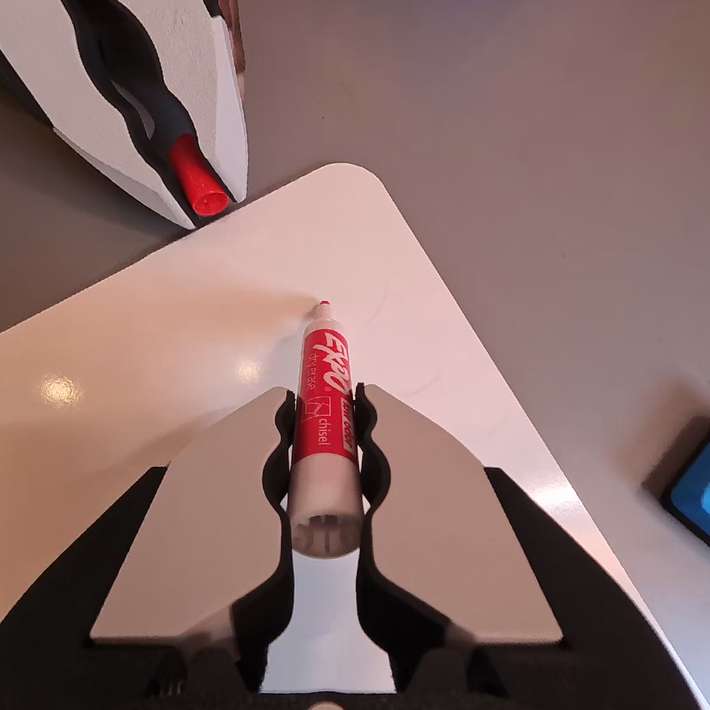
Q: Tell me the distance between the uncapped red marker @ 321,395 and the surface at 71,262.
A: It's about 14.8 centimeters.
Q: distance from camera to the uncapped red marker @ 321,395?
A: It's roughly 12.6 centimeters from the lens.
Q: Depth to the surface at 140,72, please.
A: Looks like 23.1 centimeters.
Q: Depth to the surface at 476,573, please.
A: Around 6.9 centimeters.
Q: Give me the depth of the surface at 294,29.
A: Estimated at 24.1 centimeters.
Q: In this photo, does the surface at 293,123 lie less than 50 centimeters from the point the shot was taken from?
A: yes
